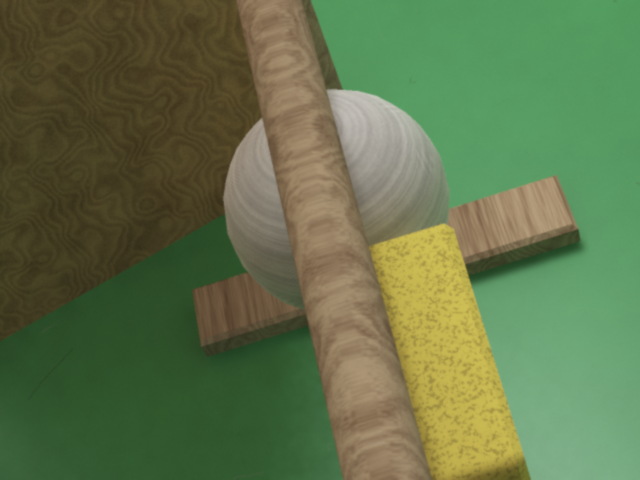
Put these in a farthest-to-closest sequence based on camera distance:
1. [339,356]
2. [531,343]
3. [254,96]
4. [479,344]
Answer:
[254,96] → [531,343] → [479,344] → [339,356]

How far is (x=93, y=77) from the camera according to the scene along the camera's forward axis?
536mm

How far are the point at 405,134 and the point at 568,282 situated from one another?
184 mm

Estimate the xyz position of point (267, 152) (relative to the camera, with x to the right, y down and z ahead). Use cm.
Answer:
(-1.5, -2.4, 38.6)

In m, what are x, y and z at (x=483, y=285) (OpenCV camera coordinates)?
(0.066, 0.018, 0.561)

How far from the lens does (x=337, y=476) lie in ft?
1.725

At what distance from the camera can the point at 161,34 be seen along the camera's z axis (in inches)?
21.14

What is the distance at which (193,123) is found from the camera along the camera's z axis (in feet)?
1.887

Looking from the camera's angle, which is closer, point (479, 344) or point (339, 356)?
point (339, 356)

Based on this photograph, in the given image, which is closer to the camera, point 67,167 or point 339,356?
point 339,356

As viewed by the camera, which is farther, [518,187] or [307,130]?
[518,187]

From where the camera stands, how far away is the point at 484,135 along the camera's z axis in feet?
1.994

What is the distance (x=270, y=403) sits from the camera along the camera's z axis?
553 millimetres

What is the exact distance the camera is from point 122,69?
54.0cm

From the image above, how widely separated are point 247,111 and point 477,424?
11.40 inches

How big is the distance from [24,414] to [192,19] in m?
0.181

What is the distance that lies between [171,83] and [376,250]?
22.1 cm

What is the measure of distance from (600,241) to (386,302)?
0.766 feet

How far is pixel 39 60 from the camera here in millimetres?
519

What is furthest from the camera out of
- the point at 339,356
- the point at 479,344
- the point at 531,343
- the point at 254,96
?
the point at 254,96

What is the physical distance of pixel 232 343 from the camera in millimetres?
569

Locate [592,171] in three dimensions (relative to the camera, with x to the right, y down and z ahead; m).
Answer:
(0.114, -0.029, 0.581)

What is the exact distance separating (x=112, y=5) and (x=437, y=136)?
0.167 metres
